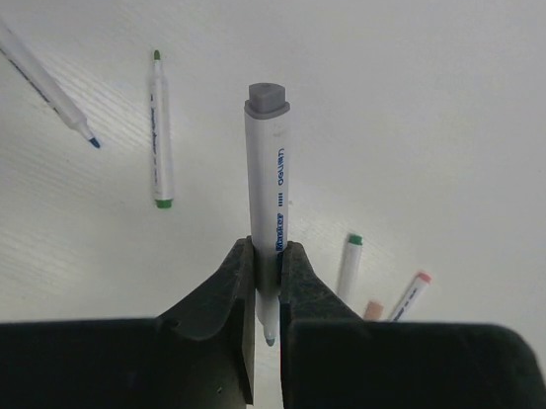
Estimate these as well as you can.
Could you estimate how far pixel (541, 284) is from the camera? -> 423 mm.
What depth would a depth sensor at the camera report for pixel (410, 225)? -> 360 mm.
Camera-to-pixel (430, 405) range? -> 29 mm.
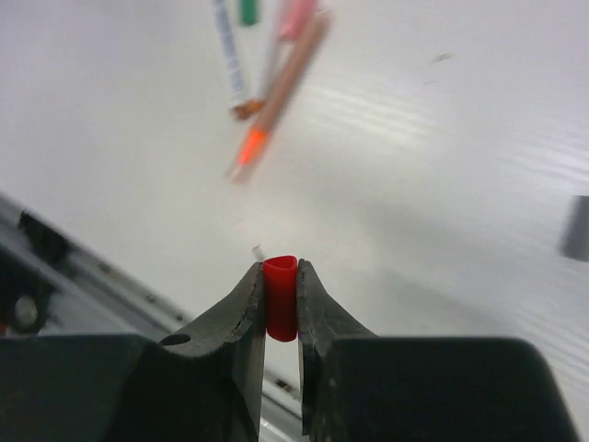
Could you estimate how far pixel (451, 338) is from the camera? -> 35 mm.
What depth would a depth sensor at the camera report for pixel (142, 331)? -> 304 mm.
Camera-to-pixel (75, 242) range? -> 331 mm.
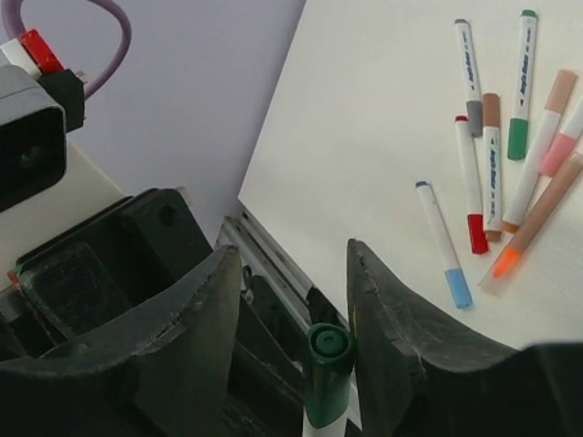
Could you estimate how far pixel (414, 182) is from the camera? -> 473 mm.
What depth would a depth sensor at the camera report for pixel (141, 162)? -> 794 mm.
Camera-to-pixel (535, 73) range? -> 373 mm.
